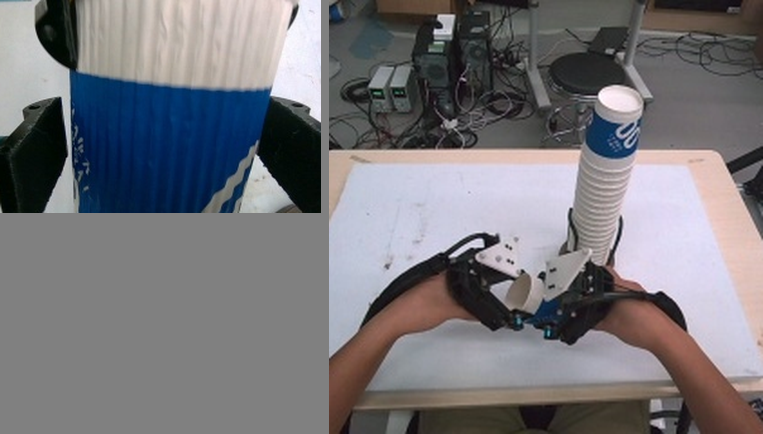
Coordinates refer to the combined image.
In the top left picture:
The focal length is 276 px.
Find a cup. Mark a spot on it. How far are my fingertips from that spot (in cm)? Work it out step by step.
Where the fingertips would meet: at (162, 144), depth ≈ 11.2 cm
Cup: at (169, 166), depth ≈ 6.3 cm
Ahead = object depth − fingertip depth = 6.3 − 11.2 = -4.9 cm
Right of the fingertips ≈ -0.2 cm
Down from the fingertips ≈ 0.2 cm
Straight-line distance = √(ahead² + right² + down²) = √((-4.9)² + (-0.2)² + 0.2²) = 4.9 cm
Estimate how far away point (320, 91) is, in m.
0.257
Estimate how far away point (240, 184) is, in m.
0.079
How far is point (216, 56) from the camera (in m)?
0.054
